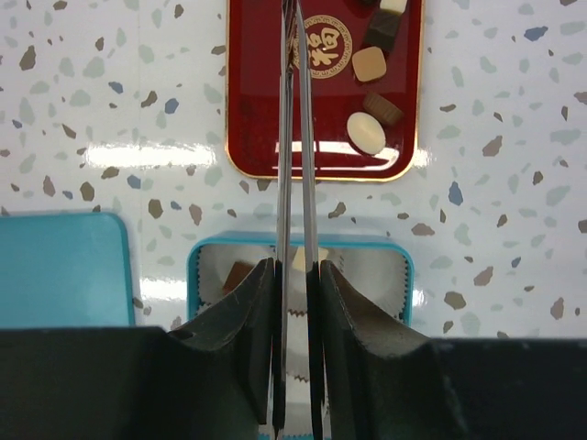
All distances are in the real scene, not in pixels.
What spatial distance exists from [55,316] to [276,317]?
340 mm

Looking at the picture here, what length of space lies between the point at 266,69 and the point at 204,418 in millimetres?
324

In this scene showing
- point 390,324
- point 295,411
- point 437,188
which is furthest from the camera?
point 295,411

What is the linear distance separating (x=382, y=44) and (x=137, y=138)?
9.58 inches

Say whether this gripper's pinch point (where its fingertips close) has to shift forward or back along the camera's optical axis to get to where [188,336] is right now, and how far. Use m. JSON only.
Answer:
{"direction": "back", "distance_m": 0.078}

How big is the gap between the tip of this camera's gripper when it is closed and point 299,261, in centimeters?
17.7

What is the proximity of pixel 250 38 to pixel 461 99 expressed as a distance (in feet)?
0.65

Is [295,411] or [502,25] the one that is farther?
[295,411]

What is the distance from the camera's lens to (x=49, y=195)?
1.169ft

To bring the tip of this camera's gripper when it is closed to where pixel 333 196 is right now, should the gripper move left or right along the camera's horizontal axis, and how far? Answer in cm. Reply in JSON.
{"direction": "right", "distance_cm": 3.2}

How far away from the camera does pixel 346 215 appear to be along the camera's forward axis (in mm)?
338

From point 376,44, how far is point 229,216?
0.20 meters

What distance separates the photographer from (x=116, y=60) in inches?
13.37

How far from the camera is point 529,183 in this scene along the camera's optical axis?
12.77 inches

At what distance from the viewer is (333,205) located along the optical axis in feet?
1.11

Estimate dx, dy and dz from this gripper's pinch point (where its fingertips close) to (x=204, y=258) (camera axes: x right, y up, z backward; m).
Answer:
(-0.087, -0.013, -0.181)

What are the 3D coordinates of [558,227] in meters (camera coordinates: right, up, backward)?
(0.235, -0.002, -0.326)

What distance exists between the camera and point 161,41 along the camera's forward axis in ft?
1.10

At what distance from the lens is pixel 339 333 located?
0.08 metres

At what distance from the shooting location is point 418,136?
12.88 inches

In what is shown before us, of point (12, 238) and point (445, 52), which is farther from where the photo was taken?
point (12, 238)

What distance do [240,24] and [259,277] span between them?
0.29 m

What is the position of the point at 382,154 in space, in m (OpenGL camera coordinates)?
(0.074, 0.064, -0.327)

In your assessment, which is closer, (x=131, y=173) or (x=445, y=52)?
(x=445, y=52)

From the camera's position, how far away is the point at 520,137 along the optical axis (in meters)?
0.32

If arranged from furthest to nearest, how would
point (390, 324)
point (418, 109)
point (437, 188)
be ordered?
point (437, 188), point (418, 109), point (390, 324)

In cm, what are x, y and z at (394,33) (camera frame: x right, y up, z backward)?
(8.0, 16.4, -30.5)
